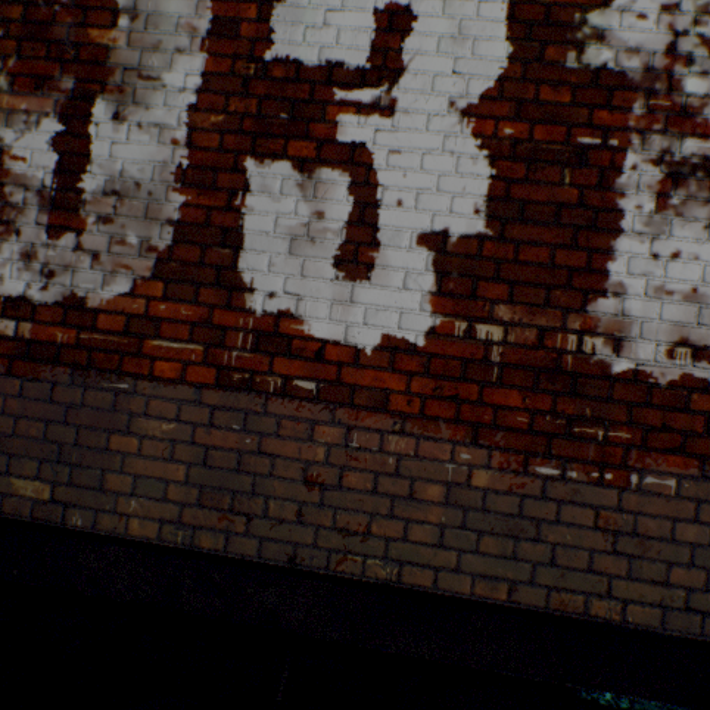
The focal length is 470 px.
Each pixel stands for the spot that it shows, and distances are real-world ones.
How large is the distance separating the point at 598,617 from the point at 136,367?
2318 millimetres

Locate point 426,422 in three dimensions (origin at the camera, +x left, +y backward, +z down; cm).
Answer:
(-32, -207, 30)

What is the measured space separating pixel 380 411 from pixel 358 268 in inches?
25.8

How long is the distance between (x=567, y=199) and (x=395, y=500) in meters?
1.53

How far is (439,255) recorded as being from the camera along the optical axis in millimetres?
2155

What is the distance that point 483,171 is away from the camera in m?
2.19

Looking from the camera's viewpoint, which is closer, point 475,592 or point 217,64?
point 475,592

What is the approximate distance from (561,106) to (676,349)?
119 centimetres

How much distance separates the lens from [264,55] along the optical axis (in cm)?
232

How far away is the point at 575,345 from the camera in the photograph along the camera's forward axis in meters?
2.07

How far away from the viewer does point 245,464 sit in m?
2.10

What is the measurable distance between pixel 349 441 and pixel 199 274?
41.1 inches

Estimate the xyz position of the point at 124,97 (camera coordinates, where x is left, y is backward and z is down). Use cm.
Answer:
(111, -235, -123)

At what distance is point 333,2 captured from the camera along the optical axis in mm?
2328

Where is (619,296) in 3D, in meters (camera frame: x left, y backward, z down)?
(-1.15, -2.08, -0.25)

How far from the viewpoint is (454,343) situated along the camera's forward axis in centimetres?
210

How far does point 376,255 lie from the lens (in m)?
2.18

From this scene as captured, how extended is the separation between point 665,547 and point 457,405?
1040 millimetres

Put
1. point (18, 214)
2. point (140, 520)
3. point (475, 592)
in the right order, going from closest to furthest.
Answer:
point (475, 592) < point (140, 520) < point (18, 214)

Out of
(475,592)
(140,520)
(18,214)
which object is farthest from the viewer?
(18,214)

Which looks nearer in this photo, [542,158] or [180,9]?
[542,158]

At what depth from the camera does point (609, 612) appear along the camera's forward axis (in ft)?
6.34

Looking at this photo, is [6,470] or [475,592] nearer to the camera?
[475,592]
